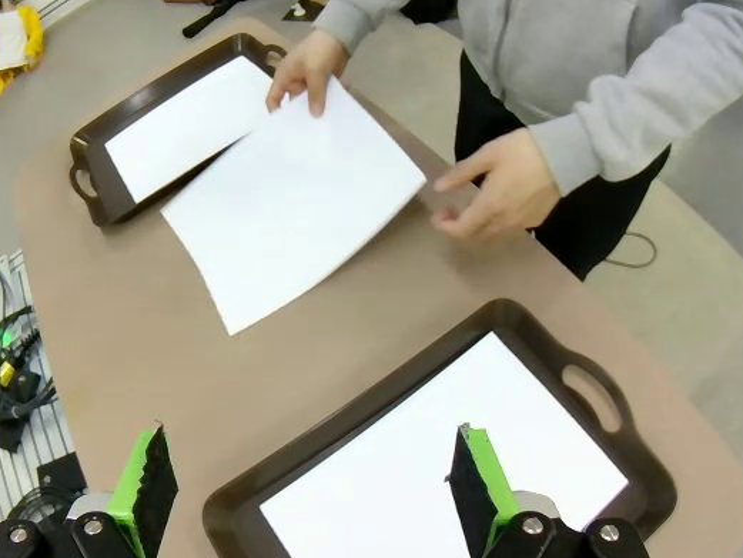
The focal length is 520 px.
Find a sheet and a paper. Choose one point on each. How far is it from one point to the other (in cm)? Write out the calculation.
Sheet: pixel (300, 194), depth ~ 67.1 cm
Paper: pixel (367, 523), depth ~ 45.4 cm
Offset across the image ~ 35.2 cm
Depth offset = 67.1 - 45.4 = 21.7 cm
Straight-line distance = sqrt(offset across the image**2 + depth offset**2) = sqrt(35.2**2 + 21.7**2) = 41.4 cm
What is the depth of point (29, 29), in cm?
307.8
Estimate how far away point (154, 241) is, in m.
0.70
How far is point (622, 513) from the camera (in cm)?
39.2
